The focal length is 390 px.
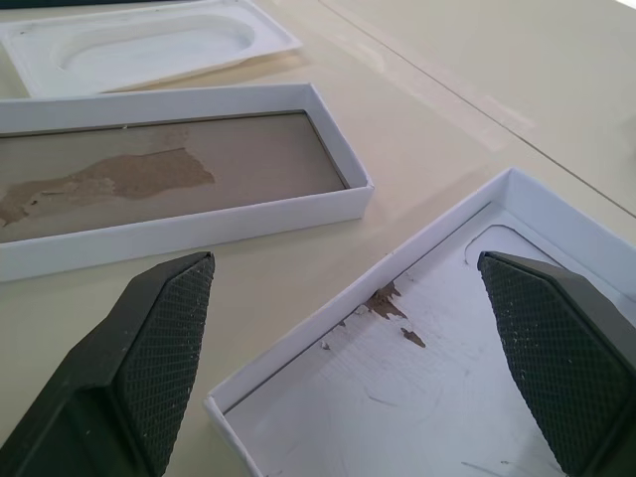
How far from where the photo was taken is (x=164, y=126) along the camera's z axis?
225 mm

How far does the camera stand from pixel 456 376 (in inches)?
5.85

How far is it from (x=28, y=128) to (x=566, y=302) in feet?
0.81

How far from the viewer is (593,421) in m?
0.06

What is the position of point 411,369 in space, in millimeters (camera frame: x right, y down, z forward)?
(38, 50, 149)

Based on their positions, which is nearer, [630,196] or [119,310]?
[119,310]

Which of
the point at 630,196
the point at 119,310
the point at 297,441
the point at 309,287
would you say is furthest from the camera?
the point at 630,196

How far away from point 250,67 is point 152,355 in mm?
260

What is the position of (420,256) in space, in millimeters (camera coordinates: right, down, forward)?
(51, 9, 186)

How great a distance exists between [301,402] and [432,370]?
0.05m

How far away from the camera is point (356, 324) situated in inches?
6.28

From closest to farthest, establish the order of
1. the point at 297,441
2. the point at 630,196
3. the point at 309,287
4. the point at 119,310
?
1. the point at 119,310
2. the point at 297,441
3. the point at 309,287
4. the point at 630,196

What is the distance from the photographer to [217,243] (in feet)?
0.58

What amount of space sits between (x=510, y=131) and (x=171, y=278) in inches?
10.65

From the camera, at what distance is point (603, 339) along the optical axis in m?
0.06

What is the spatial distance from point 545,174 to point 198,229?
0.699ft

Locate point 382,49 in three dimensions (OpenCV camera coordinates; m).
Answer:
(0.058, -0.159, 0.328)

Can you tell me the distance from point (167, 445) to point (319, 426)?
7.5cm

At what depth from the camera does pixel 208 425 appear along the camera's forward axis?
5.05 inches

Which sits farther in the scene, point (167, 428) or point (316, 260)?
point (316, 260)

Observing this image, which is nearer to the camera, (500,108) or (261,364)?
(261,364)

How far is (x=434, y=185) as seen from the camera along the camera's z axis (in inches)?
8.81

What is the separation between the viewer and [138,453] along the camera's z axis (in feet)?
0.20
